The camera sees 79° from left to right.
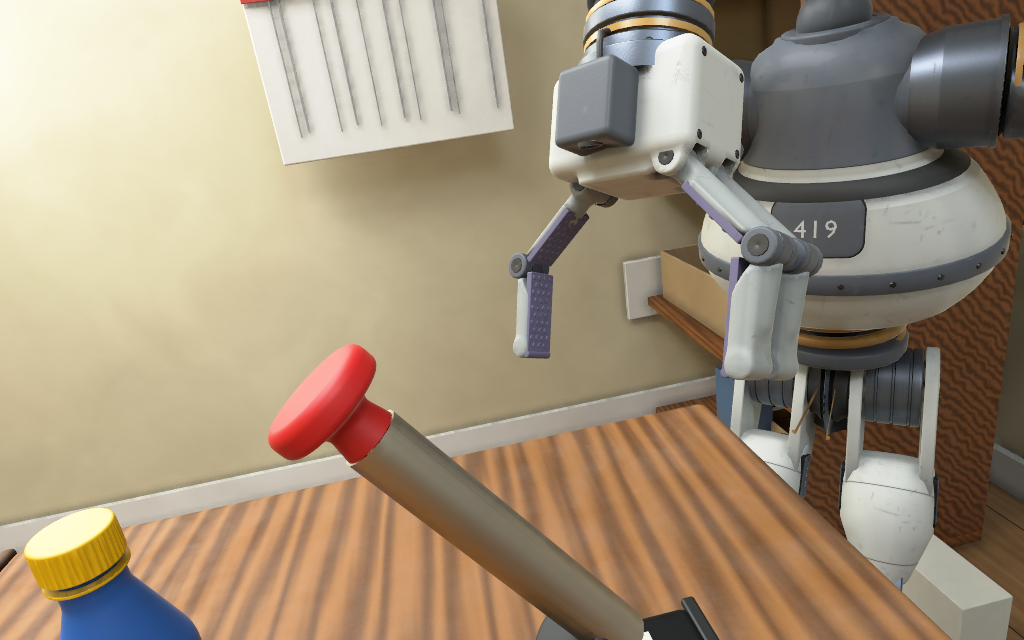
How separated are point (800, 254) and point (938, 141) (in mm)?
489

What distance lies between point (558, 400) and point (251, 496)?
3.512 ft

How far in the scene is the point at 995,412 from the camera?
4.401 ft

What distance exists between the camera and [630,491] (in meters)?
0.520

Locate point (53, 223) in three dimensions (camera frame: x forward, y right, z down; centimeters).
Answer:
(171.5, -127.2, -26.8)

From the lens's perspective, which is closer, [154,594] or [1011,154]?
[154,594]

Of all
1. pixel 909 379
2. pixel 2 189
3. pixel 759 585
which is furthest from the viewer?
pixel 2 189

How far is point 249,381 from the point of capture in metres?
1.944

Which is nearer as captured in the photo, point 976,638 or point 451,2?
point 976,638

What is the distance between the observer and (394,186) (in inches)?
72.31

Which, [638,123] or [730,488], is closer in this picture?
[638,123]

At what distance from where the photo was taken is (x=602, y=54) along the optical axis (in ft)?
0.923

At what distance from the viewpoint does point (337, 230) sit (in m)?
1.848

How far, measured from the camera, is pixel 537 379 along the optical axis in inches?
83.06

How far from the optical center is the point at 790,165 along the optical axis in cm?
66.7

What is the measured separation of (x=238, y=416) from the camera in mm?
1973

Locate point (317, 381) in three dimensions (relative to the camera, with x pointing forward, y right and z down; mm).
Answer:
(187, -59, 19)

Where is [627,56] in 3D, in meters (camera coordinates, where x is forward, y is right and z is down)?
(0.275, 0.051, -0.117)

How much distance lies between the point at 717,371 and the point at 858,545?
1.038 m

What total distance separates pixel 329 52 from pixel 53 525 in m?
1.467

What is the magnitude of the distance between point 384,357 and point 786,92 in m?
1.564

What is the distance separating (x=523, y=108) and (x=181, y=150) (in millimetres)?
970

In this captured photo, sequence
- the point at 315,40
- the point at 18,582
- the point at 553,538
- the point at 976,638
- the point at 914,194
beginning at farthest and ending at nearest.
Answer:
the point at 315,40 > the point at 976,638 > the point at 914,194 > the point at 18,582 > the point at 553,538
